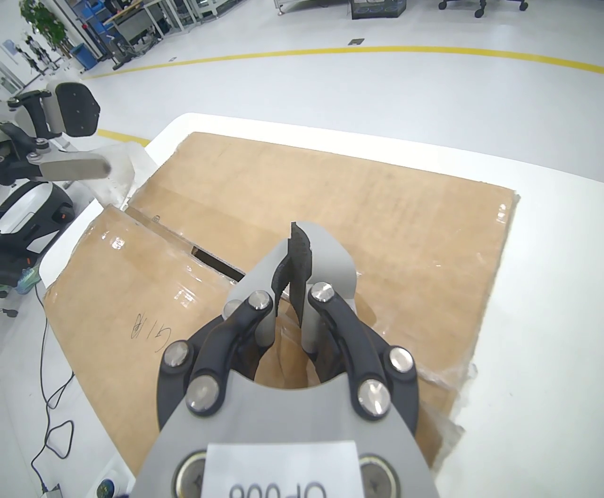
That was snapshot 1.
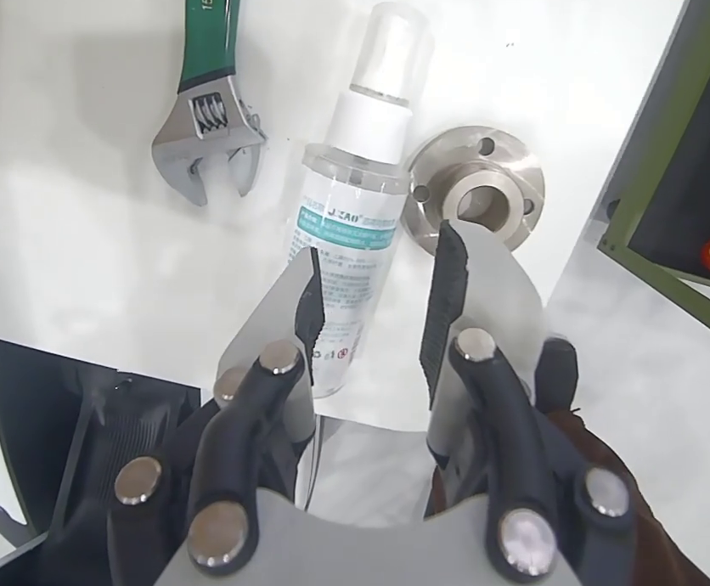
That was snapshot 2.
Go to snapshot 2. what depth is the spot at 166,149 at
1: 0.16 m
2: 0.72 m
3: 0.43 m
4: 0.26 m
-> 1
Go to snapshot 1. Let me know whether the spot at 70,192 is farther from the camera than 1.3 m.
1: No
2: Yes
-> 2
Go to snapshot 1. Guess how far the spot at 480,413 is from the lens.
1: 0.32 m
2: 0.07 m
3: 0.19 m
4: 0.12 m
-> 3
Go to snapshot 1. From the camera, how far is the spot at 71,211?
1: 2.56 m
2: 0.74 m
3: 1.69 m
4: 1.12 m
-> 3
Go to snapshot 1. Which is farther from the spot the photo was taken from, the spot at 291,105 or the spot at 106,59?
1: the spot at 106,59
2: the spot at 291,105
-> 1
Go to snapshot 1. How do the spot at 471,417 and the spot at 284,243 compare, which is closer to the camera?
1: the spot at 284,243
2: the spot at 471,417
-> 1
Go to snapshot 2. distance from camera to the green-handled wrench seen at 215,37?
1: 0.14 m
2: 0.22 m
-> 1
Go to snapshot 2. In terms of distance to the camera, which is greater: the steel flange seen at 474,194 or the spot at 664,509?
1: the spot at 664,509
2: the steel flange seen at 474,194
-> 1
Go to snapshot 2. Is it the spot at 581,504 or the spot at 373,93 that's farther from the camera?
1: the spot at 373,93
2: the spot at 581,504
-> 1
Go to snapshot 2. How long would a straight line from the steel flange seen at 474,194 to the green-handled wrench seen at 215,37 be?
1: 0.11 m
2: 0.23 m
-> 1
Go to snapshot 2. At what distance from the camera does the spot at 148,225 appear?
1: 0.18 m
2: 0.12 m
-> 1
